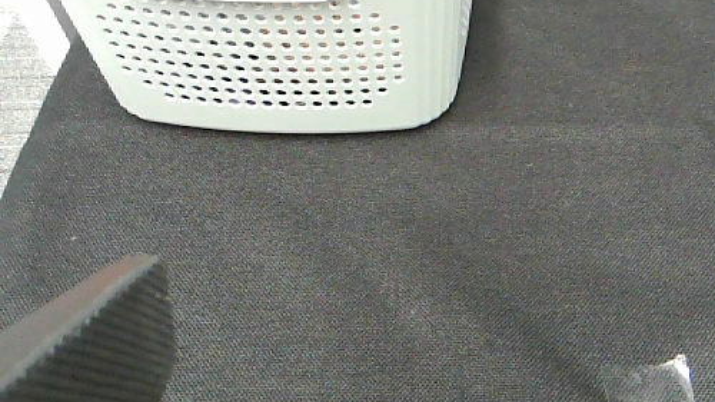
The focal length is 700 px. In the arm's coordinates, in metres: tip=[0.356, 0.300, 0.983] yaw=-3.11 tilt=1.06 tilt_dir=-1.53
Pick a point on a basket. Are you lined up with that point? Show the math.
Basket: at (273, 39)
Where the gripper would land if lowered vertically: below the image
Gap right in the image ≈ -0.099 m
Gap up in the image ≈ 0.233 m
Image right, in the arm's axes = (cos(yaw), sin(yaw)) = (cos(-3.11), sin(-3.11)) = (-1.000, -0.032)
Image up, in the arm's axes = (-sin(yaw), cos(yaw)) = (0.032, -1.000)
Move = gap right × image right + gap up × image up = -0.099 × (-1.000, -0.032) + 0.233 × (0.032, -1.000) = (0.106, -0.230) m
Target = tip + move = (0.356, 0.300) + (0.106, -0.230) = (0.462, 0.070) m
Distance to move = √(0.106² + (-0.230)²) = 0.253 m
Lined up (within 0.02 m)? 0.253 ≥ 0.02, so no
